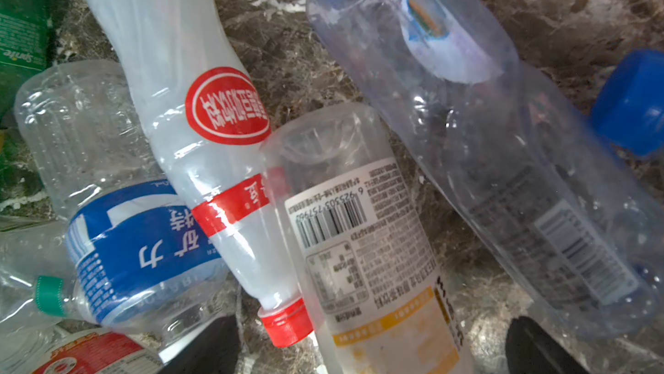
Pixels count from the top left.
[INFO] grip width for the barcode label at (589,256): 1 centimetre.
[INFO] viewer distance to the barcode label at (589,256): 9 centimetres.
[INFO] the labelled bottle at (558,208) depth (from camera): 9 centimetres.
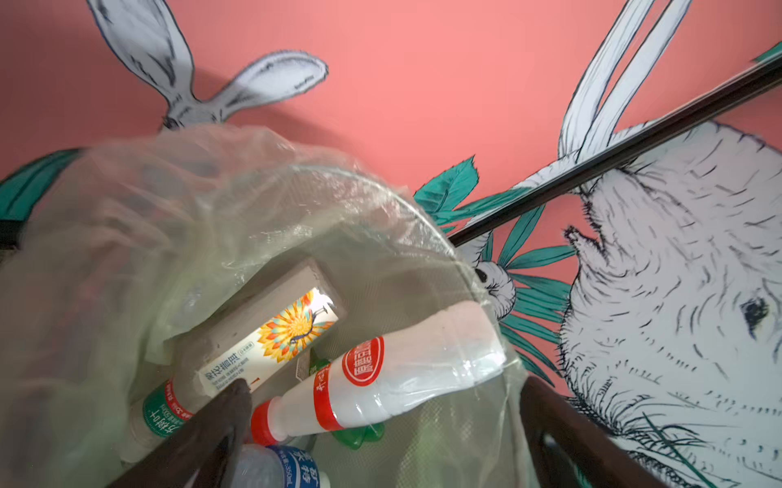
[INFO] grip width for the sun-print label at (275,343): 4 centimetres.
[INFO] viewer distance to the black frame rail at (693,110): 48 centimetres.
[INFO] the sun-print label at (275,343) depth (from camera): 24 centimetres.
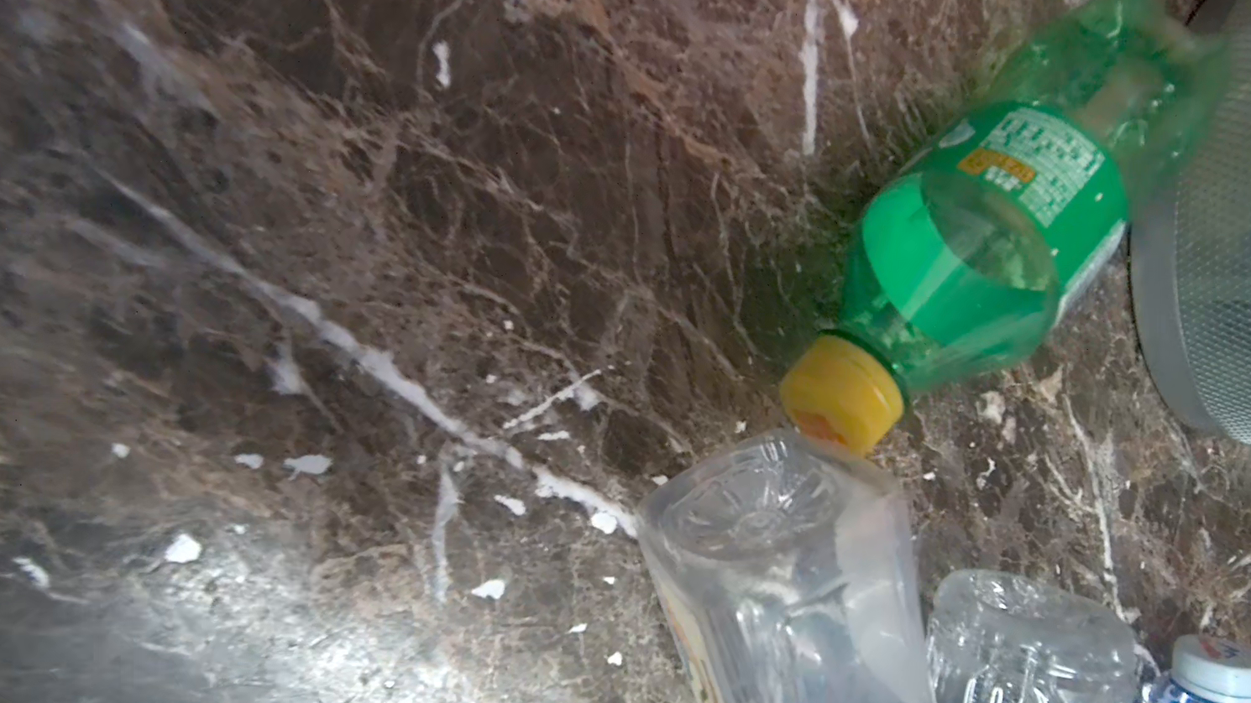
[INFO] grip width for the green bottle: 5 centimetres.
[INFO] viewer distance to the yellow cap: 15 centimetres.
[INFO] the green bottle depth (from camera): 14 centimetres.
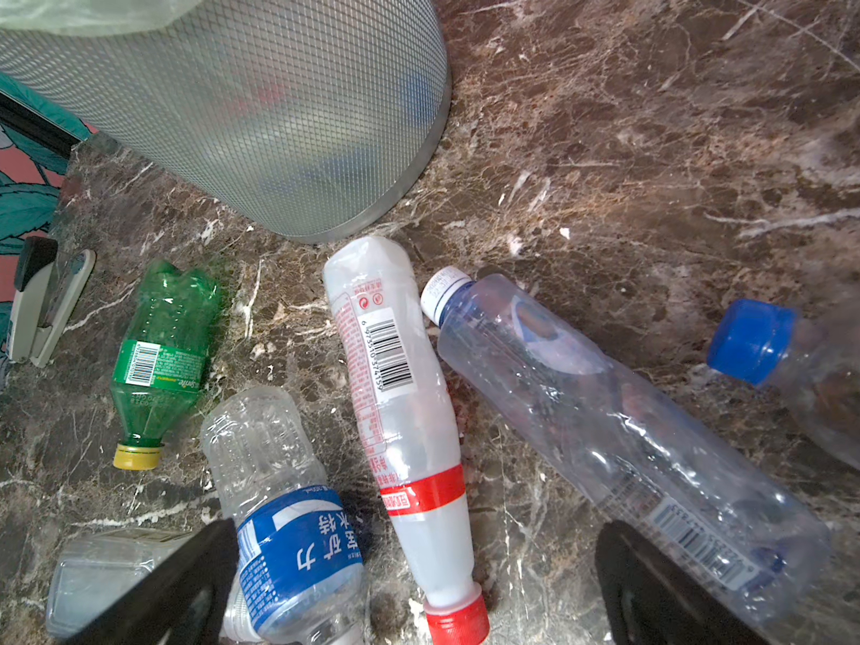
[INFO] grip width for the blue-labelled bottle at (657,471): 5 centimetres.
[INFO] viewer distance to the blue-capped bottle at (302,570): 18 centimetres.
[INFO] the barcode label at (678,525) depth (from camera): 13 centimetres.
